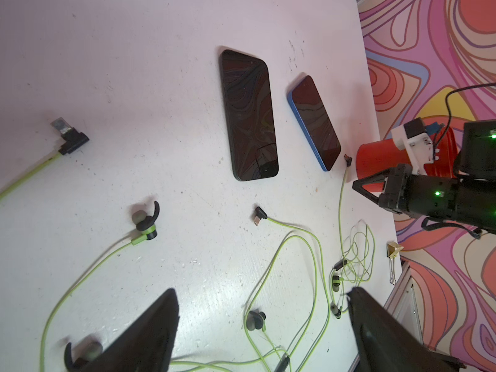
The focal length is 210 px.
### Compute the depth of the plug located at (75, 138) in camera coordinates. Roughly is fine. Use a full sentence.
The plug located at (75, 138) has a depth from the camera of 16 cm.

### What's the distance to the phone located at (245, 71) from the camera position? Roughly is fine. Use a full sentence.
The phone located at (245, 71) appears at a camera distance of 26 cm.

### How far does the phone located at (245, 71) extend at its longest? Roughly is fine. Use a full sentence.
Taking its longest dimension, the phone located at (245, 71) measures about 15 cm.

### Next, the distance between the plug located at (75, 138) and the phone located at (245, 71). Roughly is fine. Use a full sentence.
In the real scene, the plug located at (75, 138) and the phone located at (245, 71) are separated by 19 cm, point to point.

